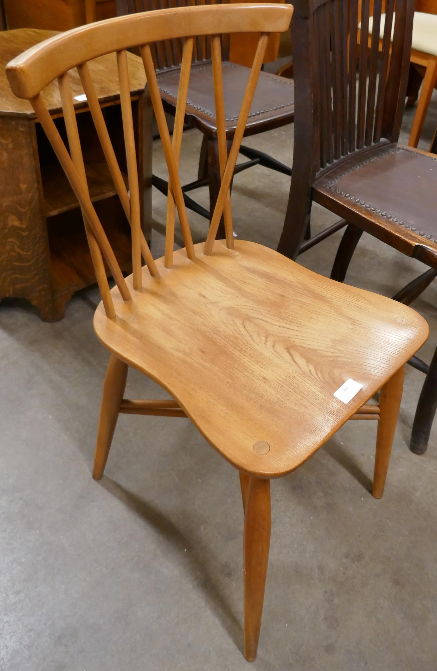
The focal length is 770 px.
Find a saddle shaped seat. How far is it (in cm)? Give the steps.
Position in the image: (260, 347)
Opposite edges: (94, 321), (397, 369)
Size in pixels = sqrt((397 - 94)^2 + (369 - 321)^2) = 307 px
Actual size: about 42.1 cm
Depth = focal length * actual size / size in pixels = 770 * 42.1 / 307 = 105.6 cm
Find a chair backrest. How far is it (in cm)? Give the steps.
Position in the image: (117, 42)
Opposite edges: (108, 316), (173, 10)
Size in pixels = sqrt((173 - 108)^2 + (316 - 10)^2) = 313 px
Actual size: about 41.9 cm
Depth = focal length * actual size / size in pixels = 770 * 41.9 / 313 = 103.1 cm
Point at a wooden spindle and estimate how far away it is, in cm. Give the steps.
Position in the image: (82, 174)
Opposite edges: (62, 76), (110, 317)
Size in pixels = sqrt((110 - 62)^2 + (317 - 76)^2) = 246 px
Actual size: about 31.2 cm
Depth = focal length * actual size / size in pixels = 770 * 31.2 / 246 = 97.7 cm
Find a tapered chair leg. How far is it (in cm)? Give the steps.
Position in the image: (255, 561)
Opposite edges: (249, 660), (259, 479)
Size in pixels = sqrt((259 - 249)^2 + (660 - 479)^2) = 181 px
Actual size: about 23.6 cm
Depth = focal length * actual size / size in pixels = 770 * 23.6 / 181 = 100.4 cm
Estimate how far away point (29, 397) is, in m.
1.475
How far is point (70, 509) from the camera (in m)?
1.296
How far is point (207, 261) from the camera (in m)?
1.219
